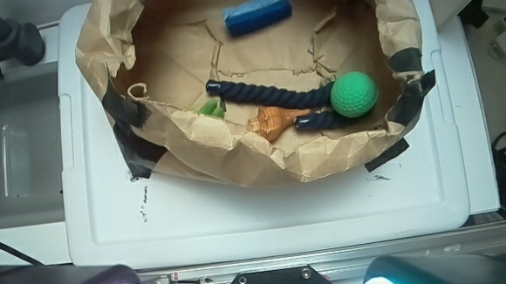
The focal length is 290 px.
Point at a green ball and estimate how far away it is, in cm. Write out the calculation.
Pixel: (354, 94)
Endpoints: (336, 111), (370, 78)
Size in the image = sqrt((370 - 336)**2 + (111 - 78)**2) = 47 px
Real size ~ 3.9 cm
Depth = focal length * real size / size in the image = 290 * 3.9 / 47 = 24.1 cm
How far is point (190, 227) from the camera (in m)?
0.289
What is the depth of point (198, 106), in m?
0.294
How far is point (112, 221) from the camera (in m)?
0.293
